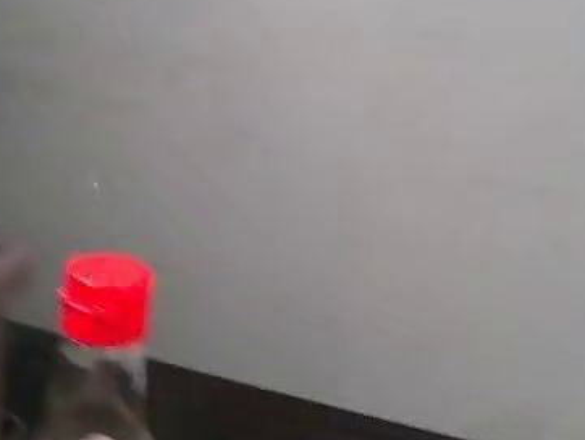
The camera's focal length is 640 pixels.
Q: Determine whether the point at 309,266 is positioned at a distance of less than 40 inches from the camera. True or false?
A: true
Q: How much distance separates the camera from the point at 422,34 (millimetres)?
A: roughly 671 millimetres
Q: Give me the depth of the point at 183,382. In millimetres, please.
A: roughly 460 millimetres
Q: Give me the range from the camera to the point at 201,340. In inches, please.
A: roughly 31.4 inches
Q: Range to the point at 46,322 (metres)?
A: roughly 0.818 metres
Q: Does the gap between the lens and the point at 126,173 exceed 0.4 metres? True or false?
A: true
